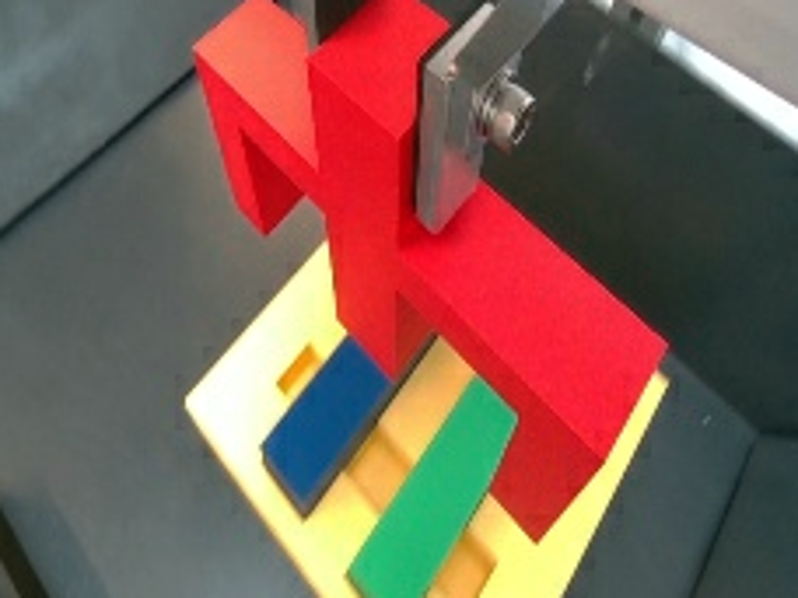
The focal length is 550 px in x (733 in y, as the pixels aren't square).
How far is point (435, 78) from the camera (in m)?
0.11
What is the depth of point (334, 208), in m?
0.16
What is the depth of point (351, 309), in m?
0.19
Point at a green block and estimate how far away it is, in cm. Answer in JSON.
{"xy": [407, 550], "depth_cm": 29.4}
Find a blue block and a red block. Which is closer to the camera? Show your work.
Blue block: pixel (320, 435), depth: about 31.8 cm
Red block: pixel (565, 354), depth: about 13.1 cm
Comparison: 13.1 < 31.8
Closer to the camera: red block
